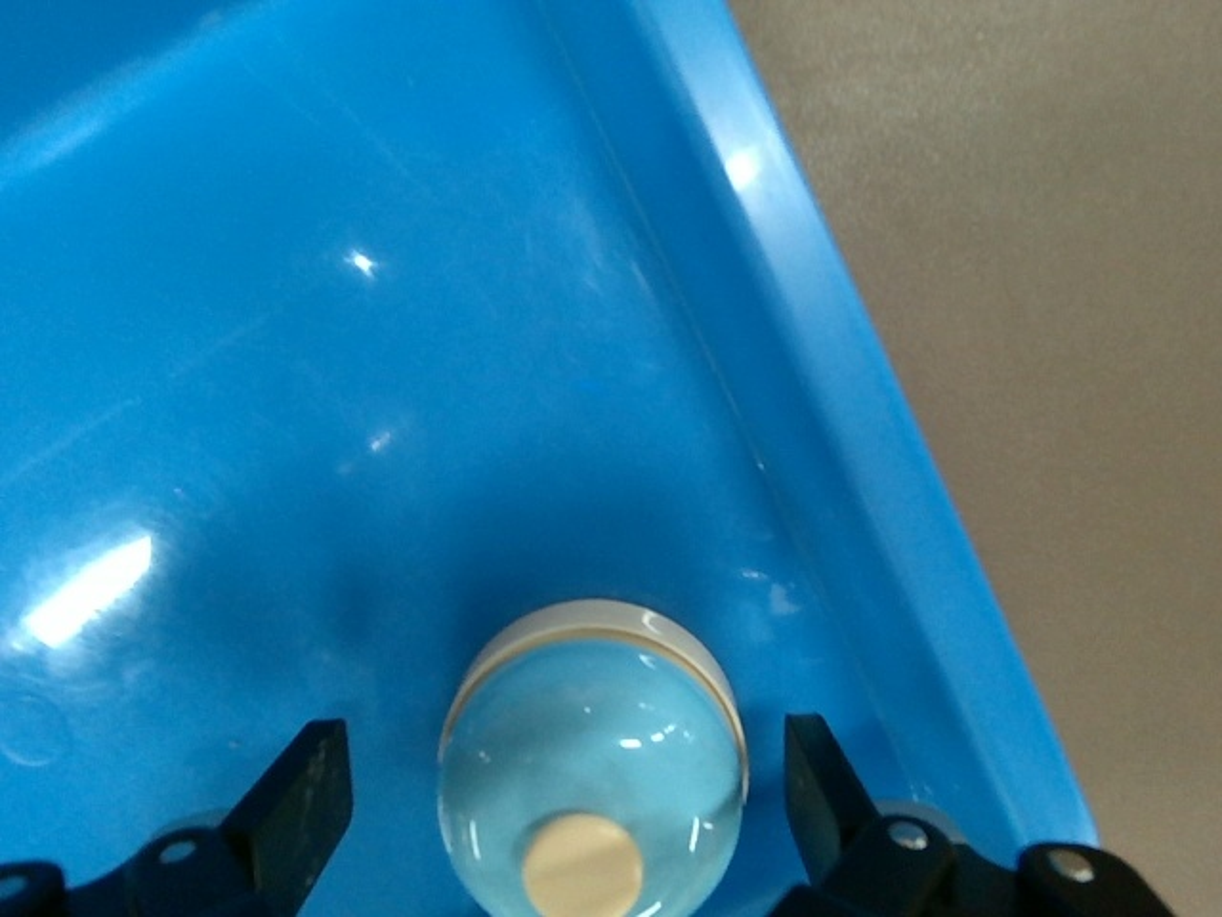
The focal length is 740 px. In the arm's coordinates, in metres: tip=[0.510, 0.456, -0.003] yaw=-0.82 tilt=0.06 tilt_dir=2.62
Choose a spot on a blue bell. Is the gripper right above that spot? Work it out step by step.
Blue bell: at (592, 767)
Spot straight below the gripper: (567, 730)
Gap right in the picture ≈ 0.008 m
Gap up in the picture ≈ 0.013 m, after correcting for the viewing angle (in raw pixels, the point is below the landing spot)
Picture right, in the arm's axes = (cos(yaw), sin(yaw)) = (cos(-0.82), sin(-0.82)) = (0.682, -0.731)
Picture up, in the arm's axes = (-sin(yaw), cos(yaw)) = (0.731, 0.682)
Move = gap right × picture right + gap up × picture up = 0.008 × (0.682, -0.731) + 0.013 × (0.731, 0.682) = (0.015, 0.003) m
New position = tip + move = (0.510, 0.456) + (0.015, 0.003) = (0.525, 0.459) m
Length of the move = √(0.015² + 0.003²) = 0.015 m
Lined up (within 0.02 m)? 0.015 < 0.02, so yes
